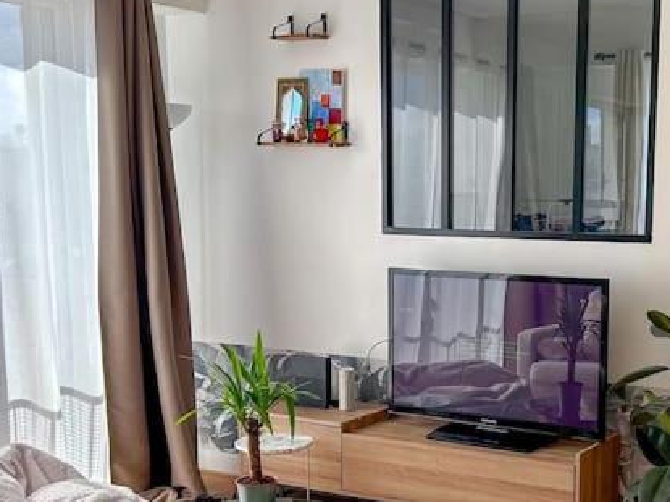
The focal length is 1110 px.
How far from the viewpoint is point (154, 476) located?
513 cm

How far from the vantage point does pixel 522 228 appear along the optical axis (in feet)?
14.8

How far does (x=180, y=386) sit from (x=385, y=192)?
4.17 feet

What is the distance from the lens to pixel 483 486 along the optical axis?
4.19 metres

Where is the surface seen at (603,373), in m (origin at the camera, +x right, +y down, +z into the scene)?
(1.01, 0.46, 4.10)

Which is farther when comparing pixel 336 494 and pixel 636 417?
pixel 336 494

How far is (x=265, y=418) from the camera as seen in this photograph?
11.0ft

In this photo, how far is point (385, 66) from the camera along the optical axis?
16.0 feet

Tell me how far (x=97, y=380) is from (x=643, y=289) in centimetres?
240

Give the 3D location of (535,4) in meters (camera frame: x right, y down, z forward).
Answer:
(0.80, -0.98, 4.45)

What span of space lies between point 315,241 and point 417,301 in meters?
0.74

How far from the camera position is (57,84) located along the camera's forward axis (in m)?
4.84

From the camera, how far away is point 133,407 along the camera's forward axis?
5.02 m

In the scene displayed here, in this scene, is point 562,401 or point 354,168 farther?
point 354,168

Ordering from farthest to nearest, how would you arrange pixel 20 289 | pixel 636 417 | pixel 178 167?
pixel 178 167 → pixel 20 289 → pixel 636 417

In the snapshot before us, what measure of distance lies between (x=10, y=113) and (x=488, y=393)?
219cm

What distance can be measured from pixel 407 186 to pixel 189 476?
1.62 meters

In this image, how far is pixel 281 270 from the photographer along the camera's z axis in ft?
17.4

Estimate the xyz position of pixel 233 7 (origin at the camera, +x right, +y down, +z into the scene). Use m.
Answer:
(-0.46, -1.12, 5.40)

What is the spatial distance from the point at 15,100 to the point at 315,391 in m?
1.70

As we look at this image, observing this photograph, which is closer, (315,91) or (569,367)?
(569,367)

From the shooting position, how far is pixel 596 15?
14.1 feet

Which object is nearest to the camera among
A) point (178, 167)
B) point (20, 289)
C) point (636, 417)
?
point (636, 417)
